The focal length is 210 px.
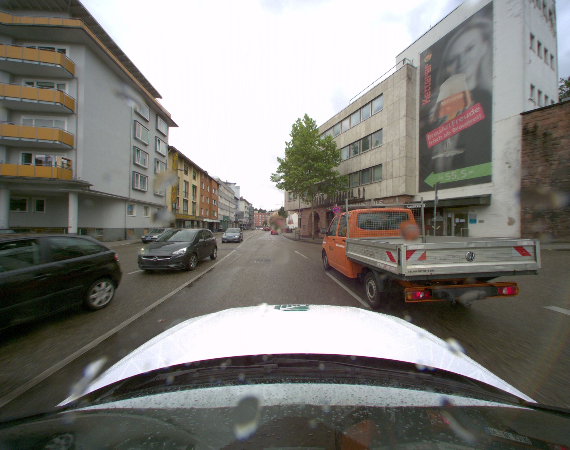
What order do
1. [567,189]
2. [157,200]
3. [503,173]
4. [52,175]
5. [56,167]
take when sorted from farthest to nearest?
[157,200] > [56,167] > [52,175] > [503,173] > [567,189]

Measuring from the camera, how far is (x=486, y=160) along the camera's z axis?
13905 millimetres

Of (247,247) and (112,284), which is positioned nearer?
(112,284)

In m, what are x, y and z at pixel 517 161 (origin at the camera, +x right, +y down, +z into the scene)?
(13.52, -3.66, 12.63)

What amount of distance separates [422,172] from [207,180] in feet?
141

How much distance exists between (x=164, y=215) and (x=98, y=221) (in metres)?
6.74

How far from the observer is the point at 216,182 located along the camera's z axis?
2140 inches

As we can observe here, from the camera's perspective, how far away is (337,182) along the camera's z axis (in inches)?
857

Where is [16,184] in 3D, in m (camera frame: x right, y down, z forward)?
(-21.02, -2.99, 16.48)

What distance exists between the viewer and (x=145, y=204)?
25.7 m

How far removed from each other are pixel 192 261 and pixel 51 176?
54.6 feet

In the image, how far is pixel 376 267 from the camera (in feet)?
11.8

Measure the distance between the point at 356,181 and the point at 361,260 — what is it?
20.7 metres

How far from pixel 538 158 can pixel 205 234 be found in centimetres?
1791

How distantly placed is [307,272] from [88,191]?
2006cm

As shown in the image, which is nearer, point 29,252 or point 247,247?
point 29,252

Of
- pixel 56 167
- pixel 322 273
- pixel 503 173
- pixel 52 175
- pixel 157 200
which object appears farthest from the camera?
pixel 157 200

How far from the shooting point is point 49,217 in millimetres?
20211

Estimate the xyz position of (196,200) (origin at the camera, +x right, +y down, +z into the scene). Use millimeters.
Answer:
(-18541, -4535, 42578)

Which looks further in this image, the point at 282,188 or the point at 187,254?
the point at 282,188

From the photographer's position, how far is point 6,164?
53.1ft

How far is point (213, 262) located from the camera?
349 inches

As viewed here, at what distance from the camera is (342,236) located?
549 cm
